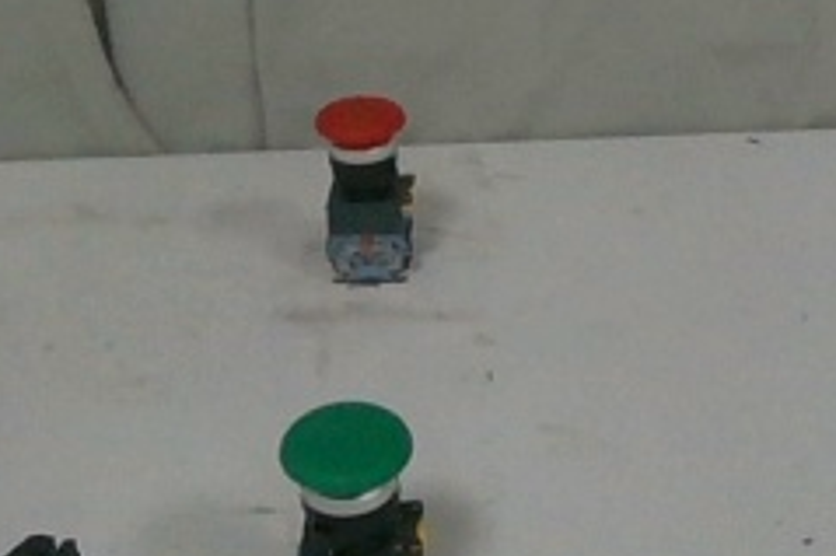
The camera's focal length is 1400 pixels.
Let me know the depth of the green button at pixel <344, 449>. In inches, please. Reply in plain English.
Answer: The depth of the green button at pixel <344, 449> is 15.8 in.
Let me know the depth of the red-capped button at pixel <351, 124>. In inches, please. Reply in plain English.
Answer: The depth of the red-capped button at pixel <351, 124> is 23.0 in.
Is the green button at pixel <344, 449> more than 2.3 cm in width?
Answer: Yes.
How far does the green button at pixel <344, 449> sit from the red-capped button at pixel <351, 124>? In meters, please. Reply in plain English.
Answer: In the real scene, the red-capped button at pixel <351, 124> and the green button at pixel <344, 449> are separated by 0.213 m, point to point.
